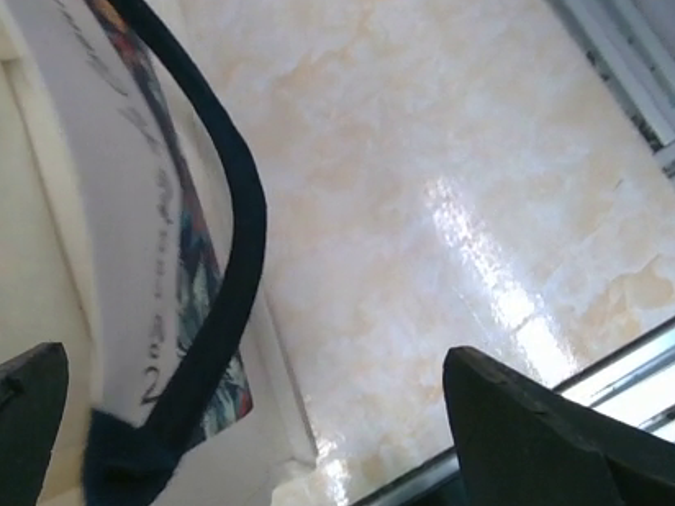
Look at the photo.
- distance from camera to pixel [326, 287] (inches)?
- Roughly 16.3 inches from the viewpoint.
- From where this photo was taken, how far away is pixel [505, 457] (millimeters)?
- Estimated at 120 millimeters.
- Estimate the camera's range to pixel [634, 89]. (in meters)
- That's 0.411 meters.
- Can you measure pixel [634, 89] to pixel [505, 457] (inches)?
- Straight line: 14.0 inches.
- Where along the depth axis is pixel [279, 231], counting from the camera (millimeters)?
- 414 millimeters or so.
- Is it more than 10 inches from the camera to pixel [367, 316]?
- Yes
